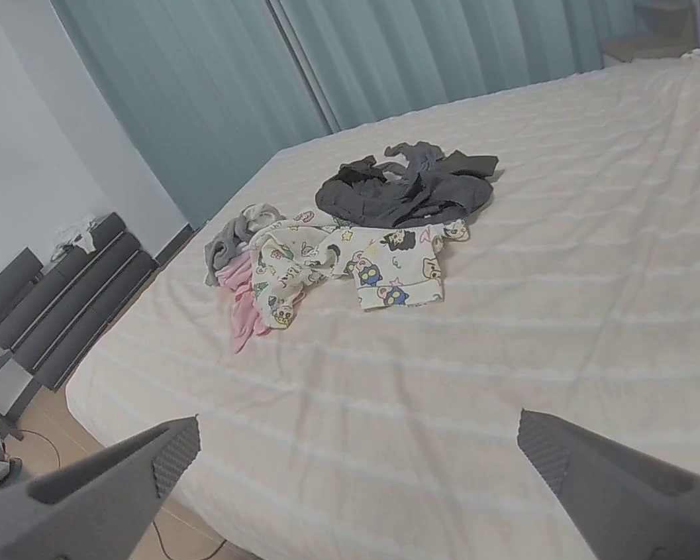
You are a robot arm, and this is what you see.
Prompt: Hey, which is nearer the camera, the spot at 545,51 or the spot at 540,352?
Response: The spot at 540,352.

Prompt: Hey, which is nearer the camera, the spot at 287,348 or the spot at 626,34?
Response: The spot at 287,348.

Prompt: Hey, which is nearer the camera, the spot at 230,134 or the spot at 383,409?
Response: The spot at 383,409.

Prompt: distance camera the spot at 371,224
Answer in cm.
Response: 71 cm.

